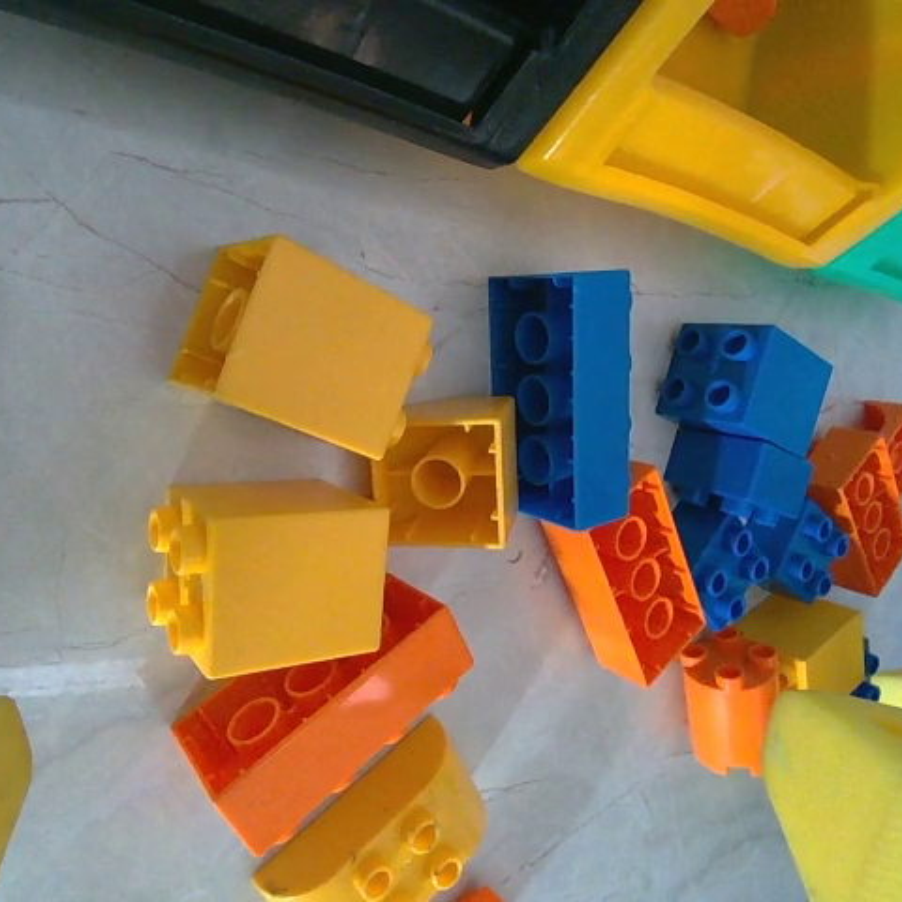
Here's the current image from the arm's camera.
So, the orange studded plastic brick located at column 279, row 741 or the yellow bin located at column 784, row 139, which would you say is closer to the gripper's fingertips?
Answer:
orange studded plastic brick
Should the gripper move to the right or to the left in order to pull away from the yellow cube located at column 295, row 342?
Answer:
right
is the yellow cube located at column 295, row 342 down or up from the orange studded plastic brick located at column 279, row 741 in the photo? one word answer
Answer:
up
